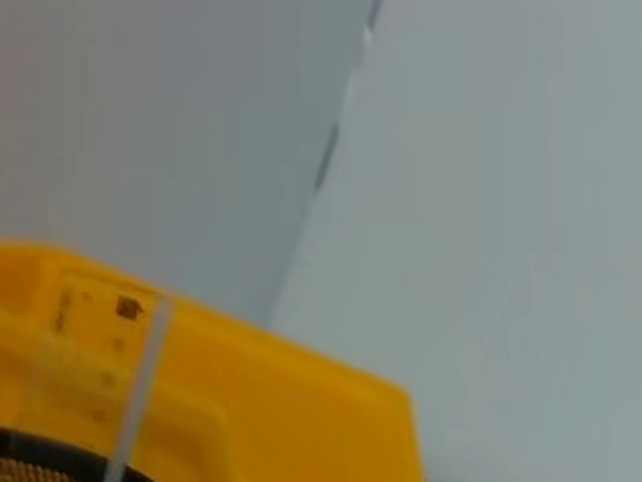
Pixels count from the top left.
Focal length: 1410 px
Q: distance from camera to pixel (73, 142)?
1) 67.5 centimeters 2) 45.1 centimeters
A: 1)
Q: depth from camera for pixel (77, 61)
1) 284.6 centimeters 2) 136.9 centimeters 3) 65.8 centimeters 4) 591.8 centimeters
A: 3)
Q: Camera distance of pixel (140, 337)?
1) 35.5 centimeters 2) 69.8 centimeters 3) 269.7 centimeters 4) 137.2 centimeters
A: 1)
